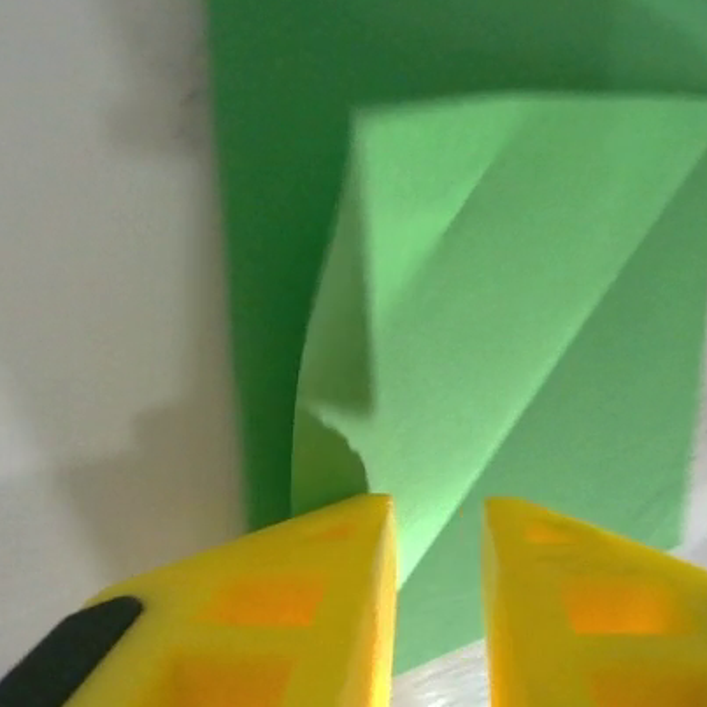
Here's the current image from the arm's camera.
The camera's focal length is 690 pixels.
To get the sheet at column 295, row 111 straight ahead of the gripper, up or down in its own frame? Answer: Up
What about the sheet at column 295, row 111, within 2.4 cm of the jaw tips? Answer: No
